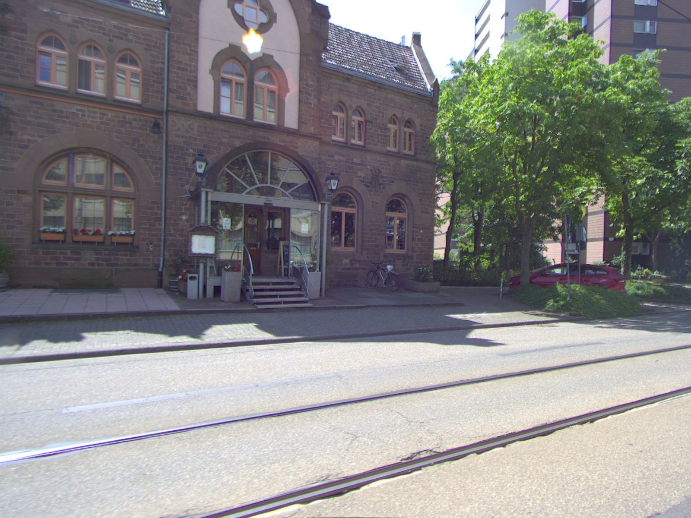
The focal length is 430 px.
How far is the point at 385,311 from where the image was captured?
37.6 feet

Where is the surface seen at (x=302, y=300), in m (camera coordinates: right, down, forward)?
(-1.14, 1.07, 11.38)

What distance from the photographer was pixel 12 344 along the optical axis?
685 cm

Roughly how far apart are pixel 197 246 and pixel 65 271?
13.2 ft

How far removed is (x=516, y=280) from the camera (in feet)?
57.9

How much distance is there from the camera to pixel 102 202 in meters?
12.7

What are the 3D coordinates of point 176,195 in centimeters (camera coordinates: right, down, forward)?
(-515, -185, 1312)

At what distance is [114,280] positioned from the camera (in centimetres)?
1269

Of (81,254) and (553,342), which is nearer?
(553,342)

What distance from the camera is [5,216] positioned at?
11459 millimetres

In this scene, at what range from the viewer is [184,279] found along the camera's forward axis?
1170 centimetres

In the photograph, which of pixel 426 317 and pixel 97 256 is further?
pixel 97 256

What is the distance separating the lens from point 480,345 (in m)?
7.55

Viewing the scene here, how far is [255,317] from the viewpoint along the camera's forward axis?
9798 millimetres

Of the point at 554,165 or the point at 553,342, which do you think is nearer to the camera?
the point at 553,342

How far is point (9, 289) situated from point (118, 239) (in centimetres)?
290

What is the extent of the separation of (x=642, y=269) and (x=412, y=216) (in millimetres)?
33837

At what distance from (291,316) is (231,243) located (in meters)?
5.11

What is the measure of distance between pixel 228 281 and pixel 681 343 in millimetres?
10189

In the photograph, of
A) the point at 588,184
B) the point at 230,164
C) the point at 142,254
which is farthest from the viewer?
the point at 588,184

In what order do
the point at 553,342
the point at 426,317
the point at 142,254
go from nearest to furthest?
1. the point at 553,342
2. the point at 426,317
3. the point at 142,254

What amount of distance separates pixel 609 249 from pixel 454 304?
38.5 meters

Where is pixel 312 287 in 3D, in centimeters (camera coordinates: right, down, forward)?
(-97, 80, 1245)
